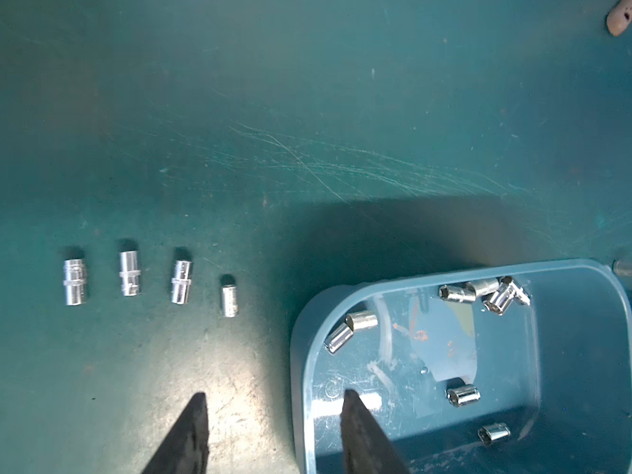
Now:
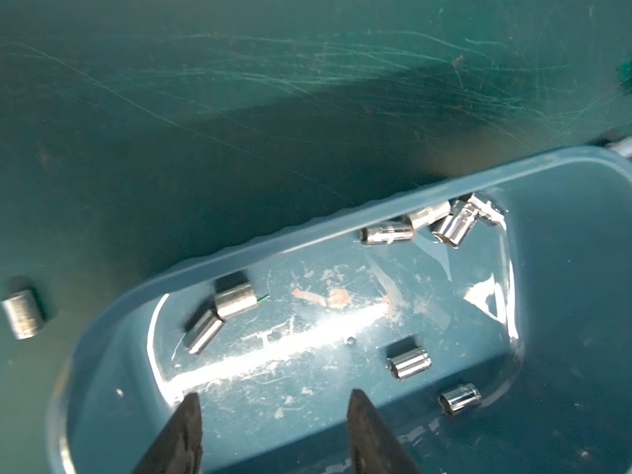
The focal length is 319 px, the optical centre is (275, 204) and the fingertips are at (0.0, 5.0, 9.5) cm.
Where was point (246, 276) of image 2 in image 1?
[368, 305]
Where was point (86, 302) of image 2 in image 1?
[264, 302]
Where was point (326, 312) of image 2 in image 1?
[411, 344]
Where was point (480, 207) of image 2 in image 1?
[516, 290]
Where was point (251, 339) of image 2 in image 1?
[361, 353]
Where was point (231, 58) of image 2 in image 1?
[379, 167]
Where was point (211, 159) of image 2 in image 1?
[357, 224]
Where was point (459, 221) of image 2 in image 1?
[504, 296]
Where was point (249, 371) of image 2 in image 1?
[356, 378]
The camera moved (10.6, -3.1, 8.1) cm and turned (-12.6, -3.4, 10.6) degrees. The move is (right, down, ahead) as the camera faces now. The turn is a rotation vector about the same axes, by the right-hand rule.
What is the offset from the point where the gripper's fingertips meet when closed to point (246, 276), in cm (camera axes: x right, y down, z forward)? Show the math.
Match in image 1: (368, 305)
Lens distortion: small
Without the rotation = (368, 305) rotated by (12.6, 3.4, -10.6) degrees = (395, 213)
Disparity in x = 395 − 246 = 149 px
Pixels from centre = 395 − 275 = 120 px
Depth = (focal length × move right − pixels from centre × move ahead) / disparity = (319 × 10.6 − 120 × 8.1) / 149 = (3381.4 − 972) / 149 = 2409.4 / 149 = 16.2 cm
Right of the camera ≈ -1.5 cm
Down from the camera ≈ 3.4 cm
Offset = (right, down, depth) − fingertips = (-1.5, 3.4, 16.2) − (0.0, 5.0, 9.5) = (-1.5, -1.6, 6.7) cm
Between the fingers? no
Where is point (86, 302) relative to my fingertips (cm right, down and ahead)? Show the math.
Match in image 1: (264, 302)
Lens distortion: small
Without the rotation = (264, 302) rotated by (12.6, 3.4, -10.6) degrees = (294, 228)
Disparity in x = 294 − 86 = 208 px
Pixels from centre = 294 − 275 = 19 px
Depth = (focal length × move right − pixels from centre × move ahead) / disparity = (319 × 10.6 − 19 × 8.1) / 208 = (3381.4 − 153.9) / 208 = 3227.5 / 208 = 15.5 cm
Right of the camera ≈ -9.2 cm
Down from the camera ≈ 4.5 cm
Offset = (right, down, depth) − fingertips = (-9.2, 4.5, 15.5) − (0.0, 5.0, 9.5) = (-9.2, -0.5, 6.0) cm
Between the fingers? no
